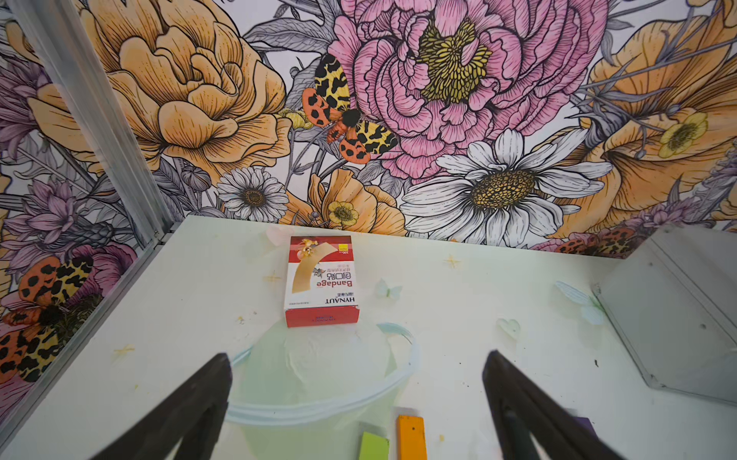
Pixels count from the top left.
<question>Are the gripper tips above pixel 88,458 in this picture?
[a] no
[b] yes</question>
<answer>b</answer>
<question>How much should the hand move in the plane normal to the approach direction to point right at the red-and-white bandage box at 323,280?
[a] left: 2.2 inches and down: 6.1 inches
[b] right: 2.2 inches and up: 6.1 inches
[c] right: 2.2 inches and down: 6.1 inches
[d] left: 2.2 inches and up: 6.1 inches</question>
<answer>a</answer>
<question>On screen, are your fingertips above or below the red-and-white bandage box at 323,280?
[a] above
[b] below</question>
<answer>b</answer>
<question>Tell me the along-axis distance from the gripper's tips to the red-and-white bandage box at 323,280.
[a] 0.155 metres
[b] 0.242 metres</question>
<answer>b</answer>
